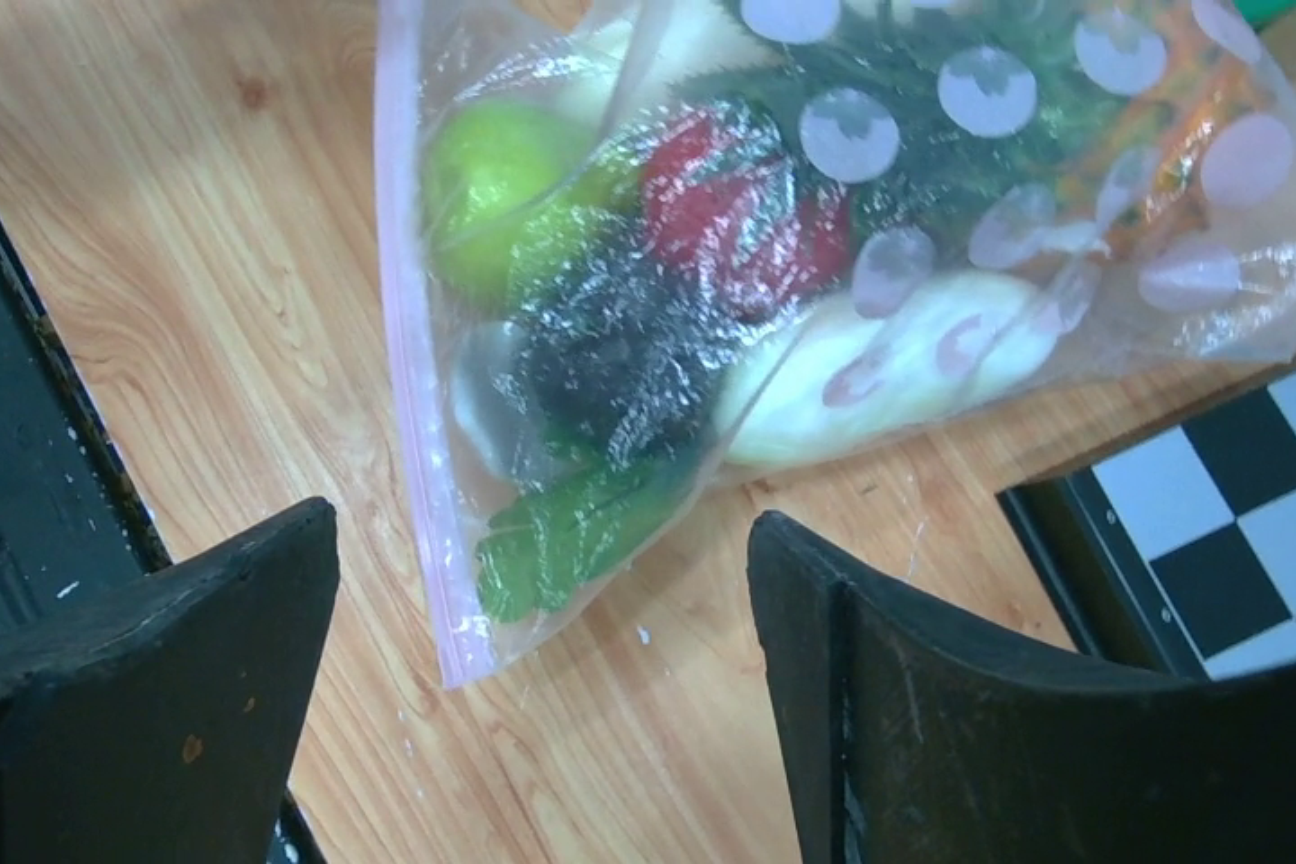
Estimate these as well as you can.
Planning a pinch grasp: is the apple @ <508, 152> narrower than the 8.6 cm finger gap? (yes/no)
yes
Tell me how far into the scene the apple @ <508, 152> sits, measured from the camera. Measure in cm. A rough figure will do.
25 cm
